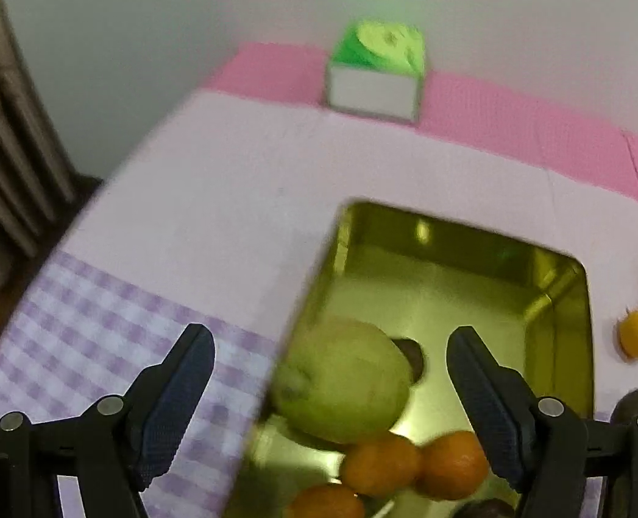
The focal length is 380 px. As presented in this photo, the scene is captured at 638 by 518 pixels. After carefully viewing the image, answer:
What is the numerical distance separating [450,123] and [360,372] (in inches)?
12.33

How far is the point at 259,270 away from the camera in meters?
0.265

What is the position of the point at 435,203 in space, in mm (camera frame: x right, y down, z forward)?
(99, -47, 304)

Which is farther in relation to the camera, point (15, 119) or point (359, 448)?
point (15, 119)

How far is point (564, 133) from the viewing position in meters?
0.369

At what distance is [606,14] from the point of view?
0.271m

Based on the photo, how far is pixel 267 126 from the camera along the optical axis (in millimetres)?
359

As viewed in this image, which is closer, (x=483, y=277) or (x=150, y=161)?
(x=483, y=277)

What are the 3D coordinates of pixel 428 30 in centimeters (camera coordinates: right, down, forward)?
(13.5, -28.0, 38.6)

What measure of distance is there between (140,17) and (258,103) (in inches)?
13.07

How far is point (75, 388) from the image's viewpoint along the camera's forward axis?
208 millimetres

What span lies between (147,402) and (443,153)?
33.8 cm

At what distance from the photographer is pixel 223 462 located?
0.192 metres

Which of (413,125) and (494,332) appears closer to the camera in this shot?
(494,332)

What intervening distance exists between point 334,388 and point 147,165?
0.920 feet

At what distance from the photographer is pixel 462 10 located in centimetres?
34.9

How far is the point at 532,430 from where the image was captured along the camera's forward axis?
0.066 metres
